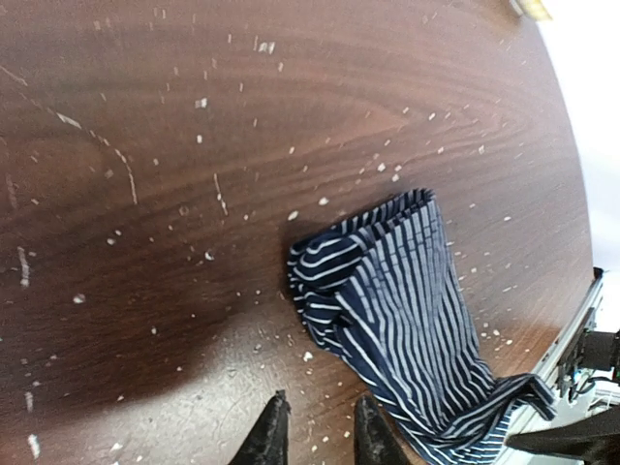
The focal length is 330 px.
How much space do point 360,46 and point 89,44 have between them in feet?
0.523

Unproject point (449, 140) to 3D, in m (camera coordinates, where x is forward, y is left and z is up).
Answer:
(0.225, -0.099, 0.076)

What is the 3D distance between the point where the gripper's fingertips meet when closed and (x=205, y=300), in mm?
69

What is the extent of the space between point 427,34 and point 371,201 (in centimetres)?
16.8

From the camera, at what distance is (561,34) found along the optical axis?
407 mm

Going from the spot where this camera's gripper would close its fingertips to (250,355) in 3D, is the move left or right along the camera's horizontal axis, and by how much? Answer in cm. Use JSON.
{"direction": "left", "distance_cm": 3.3}

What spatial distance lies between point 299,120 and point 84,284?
0.127m

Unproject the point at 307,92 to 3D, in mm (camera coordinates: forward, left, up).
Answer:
(163, 6, 80)

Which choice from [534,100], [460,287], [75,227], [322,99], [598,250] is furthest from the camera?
[598,250]

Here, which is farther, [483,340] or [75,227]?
[483,340]

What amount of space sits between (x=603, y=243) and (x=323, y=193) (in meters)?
0.619

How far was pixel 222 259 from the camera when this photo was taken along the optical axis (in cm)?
13.8

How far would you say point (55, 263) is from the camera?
101 millimetres

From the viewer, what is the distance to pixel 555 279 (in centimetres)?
33.5

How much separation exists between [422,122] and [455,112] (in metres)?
0.048

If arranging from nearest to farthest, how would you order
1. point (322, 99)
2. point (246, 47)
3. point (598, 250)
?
1. point (246, 47)
2. point (322, 99)
3. point (598, 250)

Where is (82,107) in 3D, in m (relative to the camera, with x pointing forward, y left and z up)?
(0.106, 0.101, 0.058)

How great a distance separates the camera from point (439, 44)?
9.13 inches

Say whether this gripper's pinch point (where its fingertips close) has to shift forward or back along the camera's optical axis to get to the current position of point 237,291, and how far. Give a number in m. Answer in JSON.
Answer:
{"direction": "forward", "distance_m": 0.047}

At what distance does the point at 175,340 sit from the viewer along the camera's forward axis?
12.5 cm

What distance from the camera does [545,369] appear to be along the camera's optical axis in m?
0.326

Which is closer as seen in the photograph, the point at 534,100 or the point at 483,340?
the point at 483,340

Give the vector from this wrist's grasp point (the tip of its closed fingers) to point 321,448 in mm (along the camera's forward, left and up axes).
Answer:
(64, 0, -63)

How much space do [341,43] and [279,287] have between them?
0.495 feet

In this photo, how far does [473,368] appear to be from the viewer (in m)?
0.197

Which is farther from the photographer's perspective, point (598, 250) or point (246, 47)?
point (598, 250)

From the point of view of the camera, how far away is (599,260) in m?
0.476
